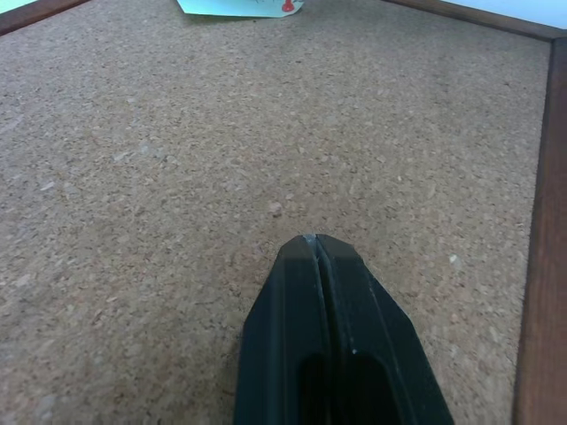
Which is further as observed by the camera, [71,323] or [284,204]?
[284,204]

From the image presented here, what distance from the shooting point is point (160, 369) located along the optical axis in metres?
0.083

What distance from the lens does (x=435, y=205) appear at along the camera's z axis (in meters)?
0.119

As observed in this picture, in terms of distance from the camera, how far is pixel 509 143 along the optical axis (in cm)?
14.2

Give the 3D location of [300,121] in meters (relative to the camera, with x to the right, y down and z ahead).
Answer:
(0.007, -0.040, 0.144)

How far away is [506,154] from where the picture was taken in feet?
0.452

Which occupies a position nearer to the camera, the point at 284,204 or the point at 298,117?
the point at 284,204

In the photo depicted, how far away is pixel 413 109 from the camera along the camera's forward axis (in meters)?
0.154

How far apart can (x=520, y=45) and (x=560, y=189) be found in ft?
0.401

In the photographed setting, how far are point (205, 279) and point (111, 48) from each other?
0.474ft

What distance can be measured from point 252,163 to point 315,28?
0.118 metres

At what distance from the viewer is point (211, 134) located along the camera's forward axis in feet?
0.446

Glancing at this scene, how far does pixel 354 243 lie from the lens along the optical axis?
0.107m

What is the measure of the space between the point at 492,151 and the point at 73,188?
15.6 cm

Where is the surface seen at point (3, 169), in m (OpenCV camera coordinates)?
(-0.097, -0.017, 0.119)

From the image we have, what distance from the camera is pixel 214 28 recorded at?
19.2cm

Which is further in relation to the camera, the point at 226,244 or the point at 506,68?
the point at 506,68
